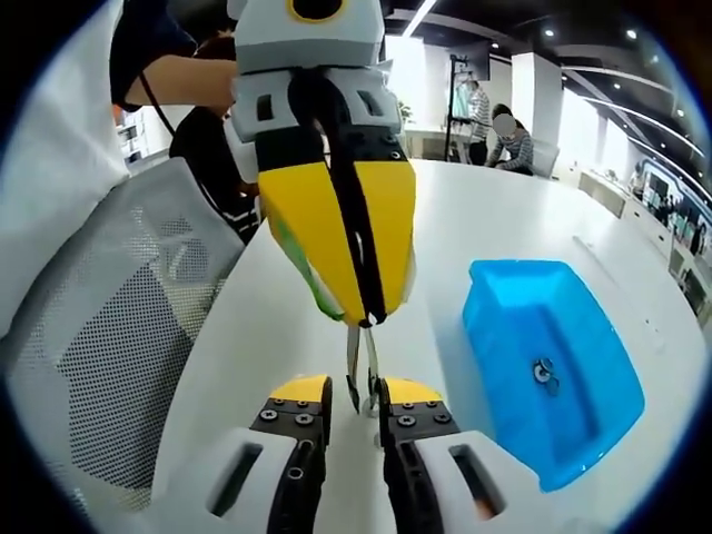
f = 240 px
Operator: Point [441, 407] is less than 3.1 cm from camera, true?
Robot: No.
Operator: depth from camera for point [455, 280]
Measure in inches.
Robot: 8.9 in.
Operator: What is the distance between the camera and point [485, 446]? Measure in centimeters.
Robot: 4.5 cm.
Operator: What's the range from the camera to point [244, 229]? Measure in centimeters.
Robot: 68.0 cm.
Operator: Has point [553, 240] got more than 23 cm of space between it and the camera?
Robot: Yes.
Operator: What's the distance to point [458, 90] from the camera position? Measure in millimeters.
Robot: 1284 mm.
